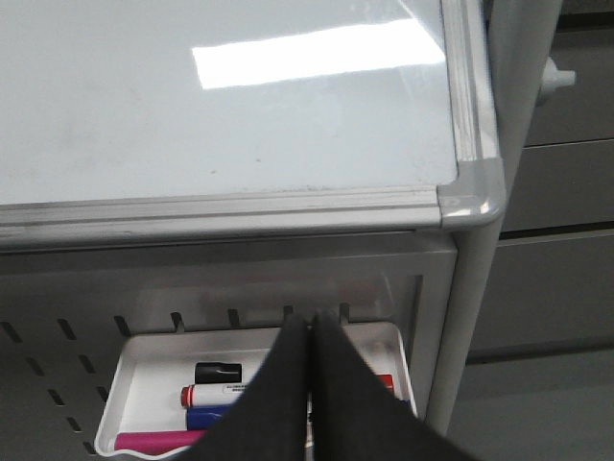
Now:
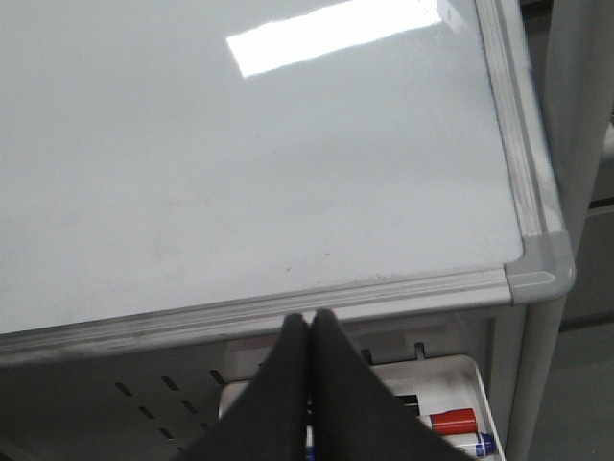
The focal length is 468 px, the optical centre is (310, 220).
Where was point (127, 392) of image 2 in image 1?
[14, 333]
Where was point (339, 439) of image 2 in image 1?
on the gripper
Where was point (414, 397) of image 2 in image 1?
hidden
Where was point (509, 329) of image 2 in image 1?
[436, 290]
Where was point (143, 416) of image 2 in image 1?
[31, 370]
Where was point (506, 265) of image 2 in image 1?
[438, 187]
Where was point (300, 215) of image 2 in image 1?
[234, 118]
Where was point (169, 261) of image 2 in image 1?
[79, 150]
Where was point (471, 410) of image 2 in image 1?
[390, 377]
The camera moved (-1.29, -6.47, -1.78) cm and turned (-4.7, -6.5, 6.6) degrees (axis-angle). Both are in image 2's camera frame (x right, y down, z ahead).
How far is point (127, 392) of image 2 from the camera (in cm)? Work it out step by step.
Match in image 1: (14, 333)
Lens distortion: small
With the camera's turn undone = (14, 333) rotated by (4.7, 6.5, -6.6) degrees = (99, 315)
Parallax in y = 315 − 392 = -77 px
Pixels from centre = 315 − 220 = 95 px
Depth = (focal length × move down − pixels from centre × move ahead) ÷ parallax = (468 × (-6.47) − 95 × (-1.78)) ÷ (-77) = (-3027.96 − (-169.1)) ÷ (-77) = -2858.86 ÷ (-77) = 37.1 cm
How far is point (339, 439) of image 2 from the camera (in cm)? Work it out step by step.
Match in image 1: it moves with the camera, so can't triangulate
Depth ≈ 6.5 cm
